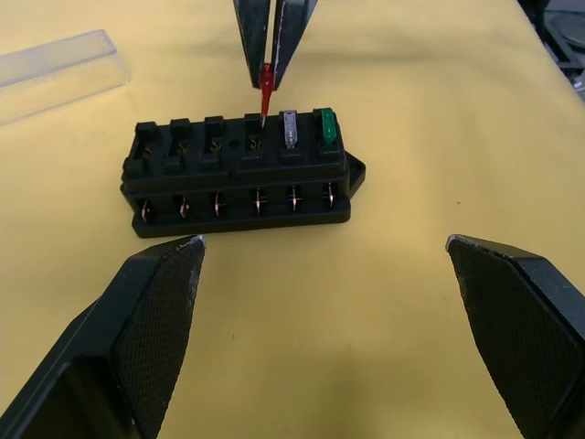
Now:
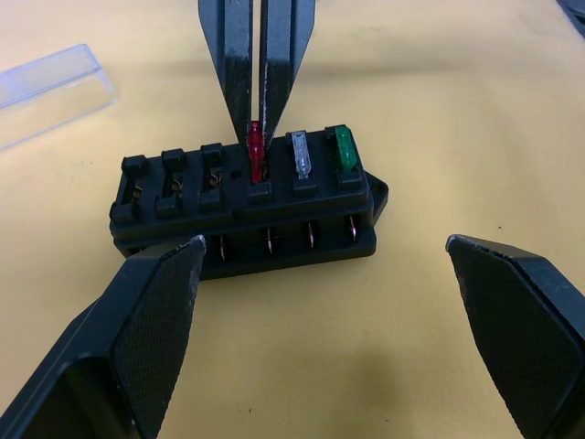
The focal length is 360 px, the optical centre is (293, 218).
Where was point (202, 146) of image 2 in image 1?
[206, 118]
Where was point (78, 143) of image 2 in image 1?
[91, 116]
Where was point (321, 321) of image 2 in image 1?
[298, 273]
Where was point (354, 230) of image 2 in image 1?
[331, 197]
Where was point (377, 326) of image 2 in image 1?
[347, 278]
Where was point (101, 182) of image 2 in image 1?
[112, 150]
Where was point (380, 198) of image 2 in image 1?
[358, 174]
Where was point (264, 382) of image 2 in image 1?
[246, 318]
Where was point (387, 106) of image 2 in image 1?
[372, 100]
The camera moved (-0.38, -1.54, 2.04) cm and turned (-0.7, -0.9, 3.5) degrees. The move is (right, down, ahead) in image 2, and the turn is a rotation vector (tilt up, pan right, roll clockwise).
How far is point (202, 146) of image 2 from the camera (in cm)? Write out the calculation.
In image 1: (206, 118)
Lens distortion: small
With the camera's turn undone = (206, 118) rotated by (0.7, 0.9, -3.5) degrees = (206, 119)
Disparity in y = 119 - 146 = -27 px
Pixels from centre = 119 - 218 = -99 px
Depth = (focal length * move down - pixels from centre * move ahead) / disparity = (360 * (-1.54) - (-99) * 2.04) / (-27) = (-554.4 - (-201.96)) / (-27) = -352.44 / (-27) = 13.1 cm
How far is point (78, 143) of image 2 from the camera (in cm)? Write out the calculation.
In image 1: (91, 116)
Lens distortion: small
With the camera's turn undone = (91, 116) rotated by (0.7, 0.9, -3.5) degrees = (92, 124)
Disparity in y = 124 - 143 = -19 px
Pixels from centre = 124 - 218 = -94 px
Depth = (focal length * move down - pixels from centre * move ahead) / disparity = (360 * (-1.54) - (-94) * 2.04) / (-19) = (-554.4 - (-191.76)) / (-19) = -362.64 / (-19) = 19.1 cm
